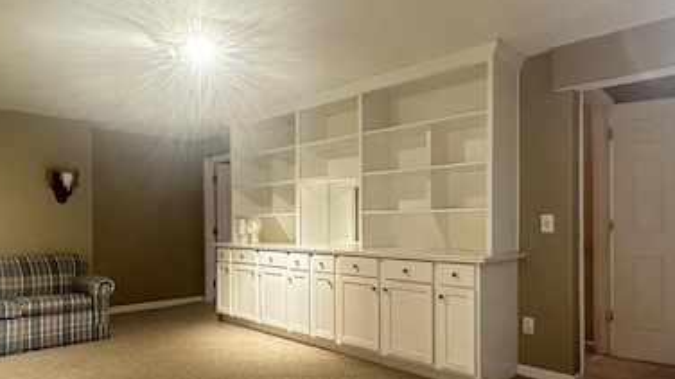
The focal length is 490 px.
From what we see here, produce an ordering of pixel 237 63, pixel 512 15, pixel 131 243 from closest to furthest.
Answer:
pixel 512 15
pixel 237 63
pixel 131 243

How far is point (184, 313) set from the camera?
19.5 feet

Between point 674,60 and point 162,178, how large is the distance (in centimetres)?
561

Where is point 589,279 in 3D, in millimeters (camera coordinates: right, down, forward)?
(2187, 793, 4340)

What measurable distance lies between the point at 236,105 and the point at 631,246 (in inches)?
149

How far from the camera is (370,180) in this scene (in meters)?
4.28

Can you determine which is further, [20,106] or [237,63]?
[20,106]

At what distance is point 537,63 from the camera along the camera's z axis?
3.68 metres

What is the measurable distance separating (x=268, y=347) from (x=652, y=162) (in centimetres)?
359

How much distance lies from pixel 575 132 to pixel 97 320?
14.5ft

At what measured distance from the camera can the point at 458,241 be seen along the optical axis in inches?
159

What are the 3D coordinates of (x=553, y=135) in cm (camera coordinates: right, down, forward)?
(152, -37, 358)

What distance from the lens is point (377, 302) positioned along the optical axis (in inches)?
152

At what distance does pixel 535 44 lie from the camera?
3.48 metres

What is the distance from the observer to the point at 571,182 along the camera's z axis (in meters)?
3.48

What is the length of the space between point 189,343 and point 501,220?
297cm

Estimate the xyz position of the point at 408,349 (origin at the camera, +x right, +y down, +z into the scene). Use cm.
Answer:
(53, 120, 362)

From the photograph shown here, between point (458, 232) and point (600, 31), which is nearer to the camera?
point (600, 31)

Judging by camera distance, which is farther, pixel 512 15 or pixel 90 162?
pixel 90 162

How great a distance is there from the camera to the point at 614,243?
4278mm

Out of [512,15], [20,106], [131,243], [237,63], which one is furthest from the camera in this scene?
[131,243]

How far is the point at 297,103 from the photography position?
4.88 metres

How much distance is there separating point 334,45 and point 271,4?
75 centimetres
